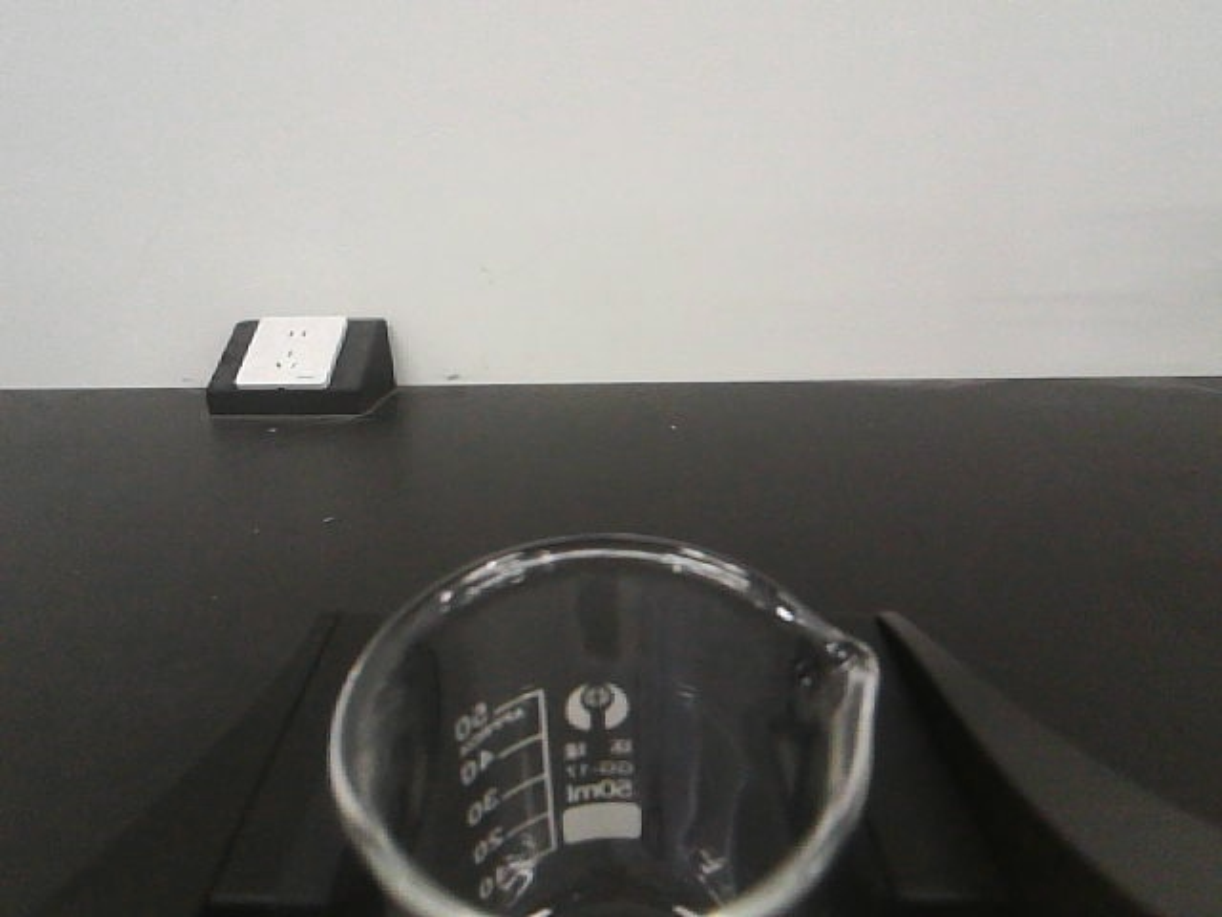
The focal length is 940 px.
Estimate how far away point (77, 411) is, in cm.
88.6
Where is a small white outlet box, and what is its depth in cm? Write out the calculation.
Location: (291, 354)
Endpoints: (247, 353), (338, 353)
Size in pixels = 338 − 247 = 91 px
Physical size ≈ 8.8 cm
Depth = focal length × physical size / size in pixels = 940 × 8.8 / 91 = 90.9 cm
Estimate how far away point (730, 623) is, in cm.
11.9
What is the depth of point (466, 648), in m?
0.12
